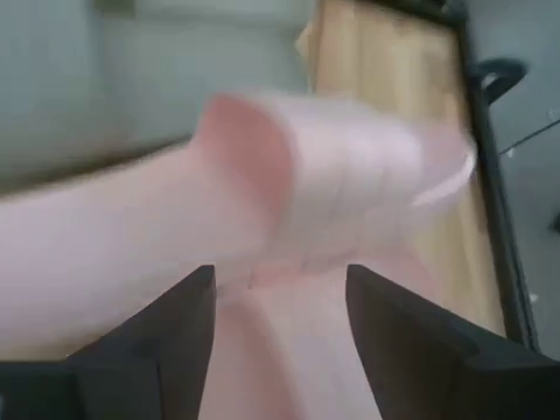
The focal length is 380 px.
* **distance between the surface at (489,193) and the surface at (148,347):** 54.6 cm.
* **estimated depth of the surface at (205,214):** 19.0 cm.
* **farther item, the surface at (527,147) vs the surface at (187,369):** The surface at (527,147).
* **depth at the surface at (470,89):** 58.6 cm.
